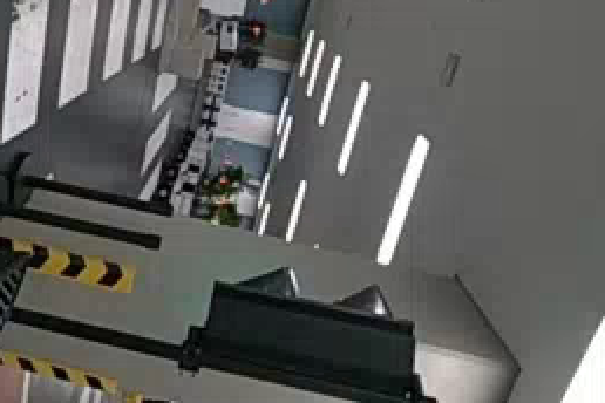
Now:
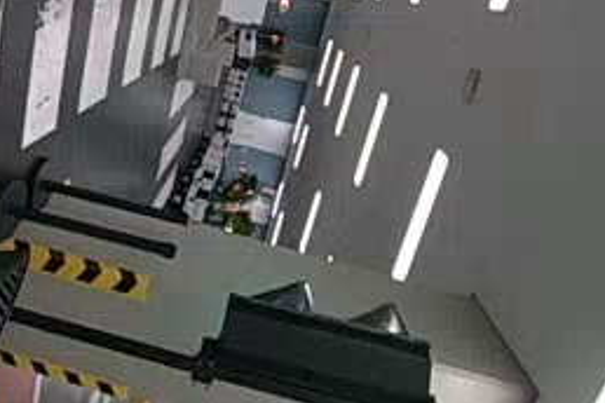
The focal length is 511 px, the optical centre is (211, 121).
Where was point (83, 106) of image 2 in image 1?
[63, 101]
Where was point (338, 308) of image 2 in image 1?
[323, 291]
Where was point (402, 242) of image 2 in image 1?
[385, 228]
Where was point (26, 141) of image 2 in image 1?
[6, 136]
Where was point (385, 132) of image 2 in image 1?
[367, 120]
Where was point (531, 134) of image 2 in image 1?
[508, 117]
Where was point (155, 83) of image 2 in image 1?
[137, 76]
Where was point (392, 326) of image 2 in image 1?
[377, 308]
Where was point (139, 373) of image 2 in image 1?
[126, 365]
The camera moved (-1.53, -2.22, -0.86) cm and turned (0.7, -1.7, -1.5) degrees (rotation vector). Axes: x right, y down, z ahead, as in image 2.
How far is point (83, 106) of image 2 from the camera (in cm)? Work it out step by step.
Match in image 1: (63, 101)
Lens distortion: small
Corrected for the turn = (63, 101) rotated by (-0.7, 1.7, 1.5) degrees = (80, 104)
Shift in x = 80 - 83 = -3 px, too small to triangulate
Estimated depth ≈ 336.7 cm
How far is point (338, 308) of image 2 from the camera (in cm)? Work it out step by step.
Match in image 1: (323, 291)
Lens distortion: small
Corrected for the turn = (323, 291) rotated by (-0.7, 1.7, 1.5) degrees = (335, 302)
Shift in y = 302 - 308 = -6 px, too small to triangulate
Estimated depth ≈ 268.9 cm
